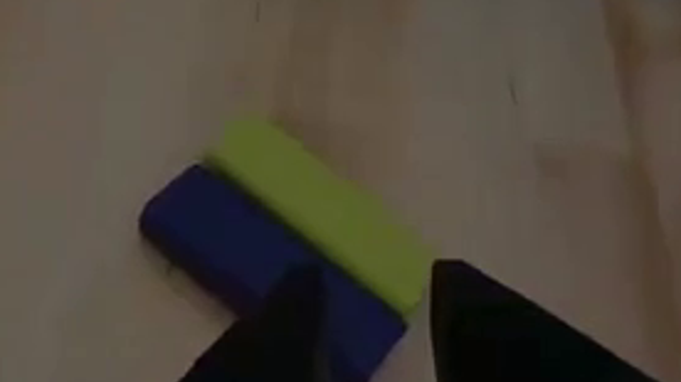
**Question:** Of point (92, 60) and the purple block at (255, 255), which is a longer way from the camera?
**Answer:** Point (92, 60)

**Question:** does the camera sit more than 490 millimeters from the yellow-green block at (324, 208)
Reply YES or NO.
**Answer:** NO

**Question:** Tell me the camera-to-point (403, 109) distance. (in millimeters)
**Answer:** Around 285 millimeters

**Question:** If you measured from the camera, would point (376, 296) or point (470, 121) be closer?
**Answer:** Point (376, 296)

